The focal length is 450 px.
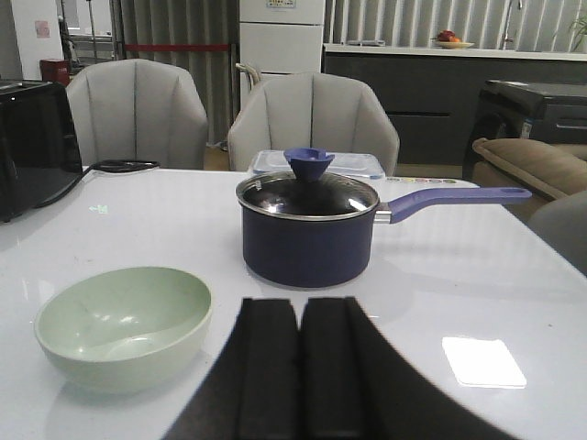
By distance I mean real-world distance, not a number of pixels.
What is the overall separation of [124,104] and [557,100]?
160.1 cm

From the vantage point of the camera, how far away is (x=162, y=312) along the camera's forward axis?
1.464ft

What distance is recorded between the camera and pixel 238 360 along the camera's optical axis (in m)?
0.089

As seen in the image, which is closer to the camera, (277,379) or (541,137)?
(277,379)

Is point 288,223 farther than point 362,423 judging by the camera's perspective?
Yes

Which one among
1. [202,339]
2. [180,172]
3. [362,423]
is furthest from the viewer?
[180,172]

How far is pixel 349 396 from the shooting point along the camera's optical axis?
0.272ft

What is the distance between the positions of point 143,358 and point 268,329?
25.4 cm

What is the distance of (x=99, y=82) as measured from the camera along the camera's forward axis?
60.33 inches

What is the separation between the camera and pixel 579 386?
386 mm

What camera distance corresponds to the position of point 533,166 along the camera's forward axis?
4.608ft

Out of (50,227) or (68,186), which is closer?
(50,227)

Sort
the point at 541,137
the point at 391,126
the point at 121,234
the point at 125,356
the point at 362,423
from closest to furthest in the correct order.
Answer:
the point at 362,423
the point at 125,356
the point at 121,234
the point at 391,126
the point at 541,137

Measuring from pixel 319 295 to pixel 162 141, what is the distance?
1237 mm

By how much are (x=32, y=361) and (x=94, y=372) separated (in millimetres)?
113

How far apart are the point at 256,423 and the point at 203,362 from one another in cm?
34.6

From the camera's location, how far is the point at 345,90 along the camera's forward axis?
1.386 meters

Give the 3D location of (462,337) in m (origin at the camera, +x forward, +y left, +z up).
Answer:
(0.444, -0.168, -0.125)

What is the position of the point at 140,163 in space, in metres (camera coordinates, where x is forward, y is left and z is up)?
(0.947, 0.313, 0.096)

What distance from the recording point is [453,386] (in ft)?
1.248

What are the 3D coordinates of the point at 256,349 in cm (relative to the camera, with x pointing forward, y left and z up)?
(9.2, 0.7, -2.9)

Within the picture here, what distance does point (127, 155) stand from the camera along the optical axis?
5.313ft

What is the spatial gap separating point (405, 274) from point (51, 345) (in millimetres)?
385
